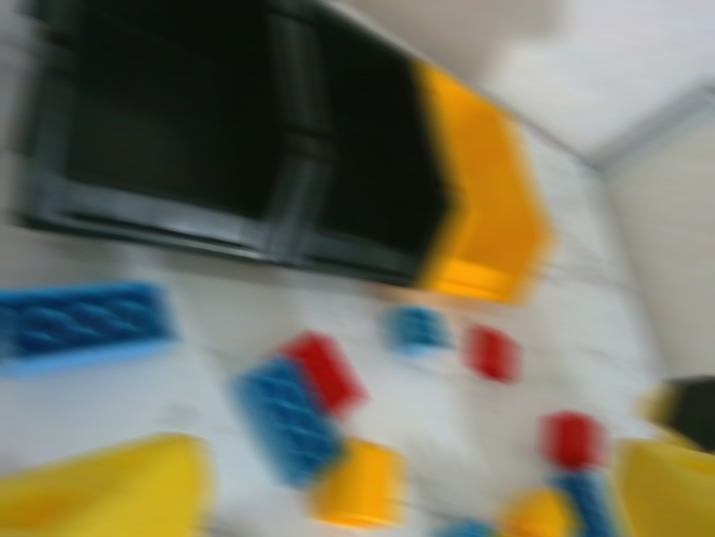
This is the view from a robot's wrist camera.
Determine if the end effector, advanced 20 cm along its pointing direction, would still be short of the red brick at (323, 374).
Nope.
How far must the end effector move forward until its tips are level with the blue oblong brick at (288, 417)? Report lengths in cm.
Approximately 14.2 cm.
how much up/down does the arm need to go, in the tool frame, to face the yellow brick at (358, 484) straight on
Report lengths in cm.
14.1 cm down in the tool frame.
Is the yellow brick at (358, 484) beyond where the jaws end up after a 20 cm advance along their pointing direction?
Nope.
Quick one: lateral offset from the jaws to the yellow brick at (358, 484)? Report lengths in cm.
Best guess: 2.8 cm left.
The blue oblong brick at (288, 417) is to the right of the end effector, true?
Nope.
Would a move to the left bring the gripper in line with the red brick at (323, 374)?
Yep.
